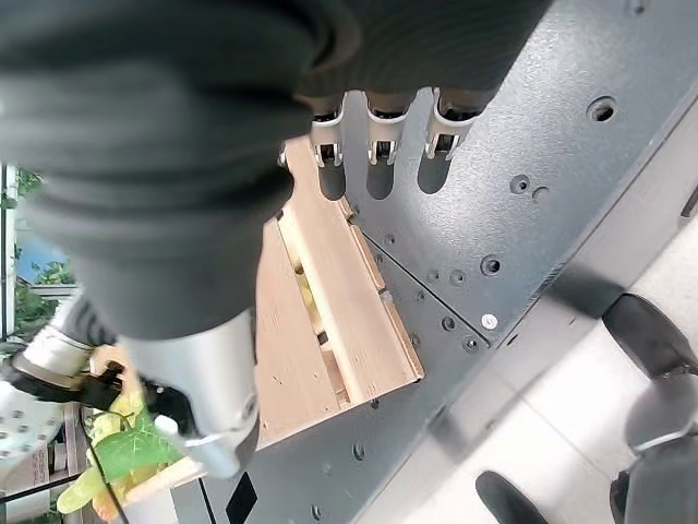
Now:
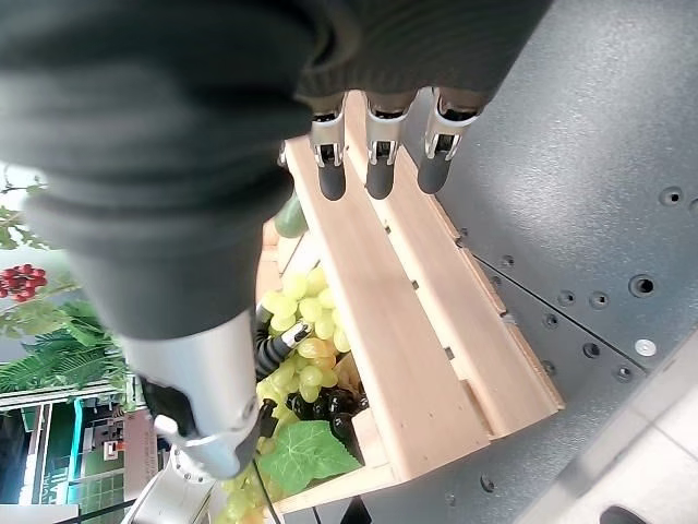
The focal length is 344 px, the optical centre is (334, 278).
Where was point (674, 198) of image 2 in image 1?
[523, 186]
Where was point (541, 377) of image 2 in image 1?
[406, 349]
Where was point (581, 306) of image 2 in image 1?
[444, 283]
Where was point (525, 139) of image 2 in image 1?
[412, 121]
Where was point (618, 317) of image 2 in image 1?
[471, 293]
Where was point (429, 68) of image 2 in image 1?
on the gripper
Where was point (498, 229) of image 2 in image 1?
[385, 209]
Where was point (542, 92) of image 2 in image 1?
hidden
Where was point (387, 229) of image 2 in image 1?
hidden
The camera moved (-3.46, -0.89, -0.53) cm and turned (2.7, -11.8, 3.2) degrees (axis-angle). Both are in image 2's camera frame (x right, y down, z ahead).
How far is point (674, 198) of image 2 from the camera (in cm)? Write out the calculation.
Match in image 1: (523, 186)
Lens distortion: small
With the camera's turn undone = (523, 186) rotated by (-2.7, 11.8, -3.2) degrees = (619, 177)
Shift in x = 619 − 674 = -55 px
Pixels from centre = 619 − 334 = 285 px
Depth = (focal length × move right − pixels from centre × move ahead) / shift = (344 × (-3.46) − 285 × (-0.53)) / (-55) = (-1190.24 − (-151.05)) / (-55) = -1039.19 / (-55) = 18.9 cm
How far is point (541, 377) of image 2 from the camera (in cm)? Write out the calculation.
Match in image 1: (406, 349)
Lens distortion: small
With the camera's turn undone = (406, 349) rotated by (-2.7, 11.8, -3.2) degrees = (491, 365)
Shift in x = 491 − 541 = -50 px
Pixels from centre = 491 − 334 = 157 px
Depth = (focal length × move right − pixels from centre × move ahead) / shift = (344 × (-3.46) − 157 × (-0.53)) / (-50) = (-1190.24 − (-83.21)) / (-50) = -1107.03 / (-50) = 22.1 cm
